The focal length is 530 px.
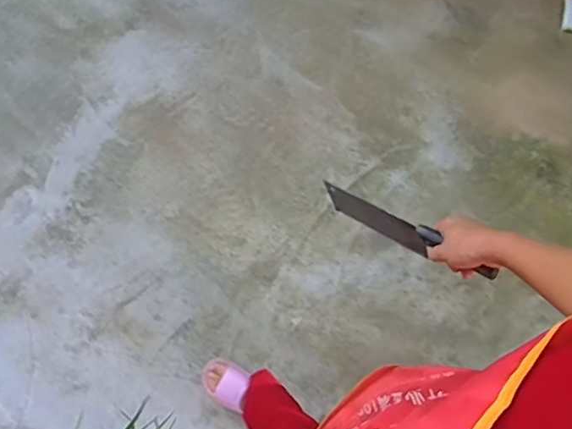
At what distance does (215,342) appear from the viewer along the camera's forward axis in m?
1.49

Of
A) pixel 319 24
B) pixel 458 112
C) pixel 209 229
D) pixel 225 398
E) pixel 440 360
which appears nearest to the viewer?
pixel 225 398

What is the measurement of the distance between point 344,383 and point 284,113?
0.92 m

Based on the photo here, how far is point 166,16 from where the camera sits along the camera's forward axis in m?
2.00

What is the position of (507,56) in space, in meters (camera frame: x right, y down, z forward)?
(0.817, -0.584, 1.935)

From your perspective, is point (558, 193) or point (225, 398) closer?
point (225, 398)

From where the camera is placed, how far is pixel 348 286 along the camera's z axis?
1557mm

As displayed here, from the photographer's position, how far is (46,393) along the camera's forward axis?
1441 millimetres

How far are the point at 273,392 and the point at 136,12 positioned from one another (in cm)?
153.1

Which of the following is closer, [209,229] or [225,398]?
[225,398]

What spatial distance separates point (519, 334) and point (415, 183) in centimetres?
54.5

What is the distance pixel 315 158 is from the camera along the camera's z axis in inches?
68.45

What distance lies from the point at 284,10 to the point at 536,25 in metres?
0.96

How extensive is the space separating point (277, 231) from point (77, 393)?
2.355 feet

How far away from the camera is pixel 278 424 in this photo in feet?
3.56

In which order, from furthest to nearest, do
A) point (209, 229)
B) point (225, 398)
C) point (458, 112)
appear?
point (458, 112)
point (209, 229)
point (225, 398)

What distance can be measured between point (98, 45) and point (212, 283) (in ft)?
3.37

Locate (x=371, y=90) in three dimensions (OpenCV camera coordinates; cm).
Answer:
(30.0, -43.6, 185.6)

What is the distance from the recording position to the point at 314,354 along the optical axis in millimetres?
1479

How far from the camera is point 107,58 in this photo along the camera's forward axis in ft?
6.29

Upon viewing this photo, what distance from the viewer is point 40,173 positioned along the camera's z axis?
1759 millimetres

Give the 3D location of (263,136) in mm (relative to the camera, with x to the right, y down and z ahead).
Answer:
(-76, -264, 1792)

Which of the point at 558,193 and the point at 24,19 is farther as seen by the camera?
the point at 24,19
